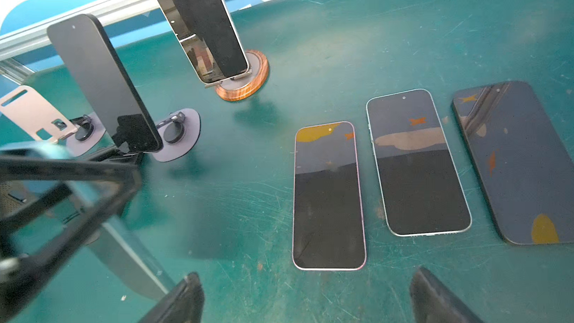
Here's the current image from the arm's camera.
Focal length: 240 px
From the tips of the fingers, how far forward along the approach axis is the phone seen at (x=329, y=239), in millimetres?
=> For the fingertips to be even with the phone seen at (x=329, y=239), the arm must advance 107 millimetres.
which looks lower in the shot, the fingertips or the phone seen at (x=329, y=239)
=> The fingertips are lower in the shot.
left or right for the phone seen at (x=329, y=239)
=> To line up with the phone seen at (x=329, y=239), the gripper must shift right.
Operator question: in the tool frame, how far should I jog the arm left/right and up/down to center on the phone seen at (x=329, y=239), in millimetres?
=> The alignment correction needed for the phone seen at (x=329, y=239) in the end effector's frame is 29 millimetres to the right and 91 millimetres down.
